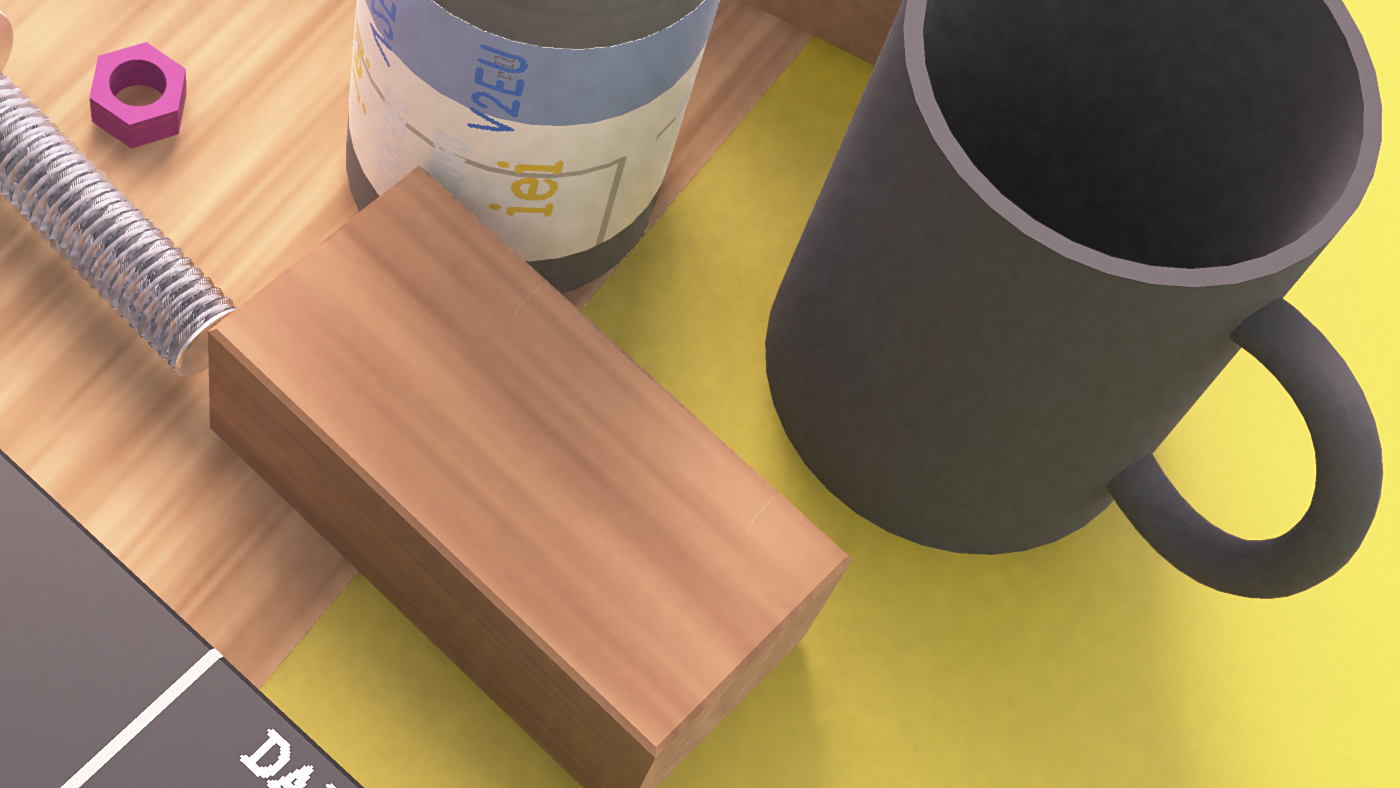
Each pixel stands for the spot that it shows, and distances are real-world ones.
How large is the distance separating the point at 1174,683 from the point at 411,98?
0.564 ft

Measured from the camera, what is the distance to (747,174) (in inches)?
17.68

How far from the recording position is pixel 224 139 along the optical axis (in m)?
0.431

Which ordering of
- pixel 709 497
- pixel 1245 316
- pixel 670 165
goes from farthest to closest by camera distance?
1. pixel 670 165
2. pixel 709 497
3. pixel 1245 316

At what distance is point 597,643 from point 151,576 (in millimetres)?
84

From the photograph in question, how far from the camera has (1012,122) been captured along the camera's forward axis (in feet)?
1.393

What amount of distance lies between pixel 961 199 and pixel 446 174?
0.327 feet

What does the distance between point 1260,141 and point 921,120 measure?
7.9 cm

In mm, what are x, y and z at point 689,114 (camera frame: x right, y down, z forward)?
(-2, -55, 453)

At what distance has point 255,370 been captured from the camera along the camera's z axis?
1.212 ft

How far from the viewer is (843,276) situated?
38.0cm

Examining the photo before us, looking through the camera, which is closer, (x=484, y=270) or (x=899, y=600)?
(x=484, y=270)

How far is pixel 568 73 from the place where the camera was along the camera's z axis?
0.361 m

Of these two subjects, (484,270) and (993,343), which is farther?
(484,270)

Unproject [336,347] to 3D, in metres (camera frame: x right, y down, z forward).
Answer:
(-0.059, -0.008, 0.373)

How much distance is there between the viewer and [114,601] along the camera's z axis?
0.304m

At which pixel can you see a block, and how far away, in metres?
(517,486), 0.368 metres

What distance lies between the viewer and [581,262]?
421 mm
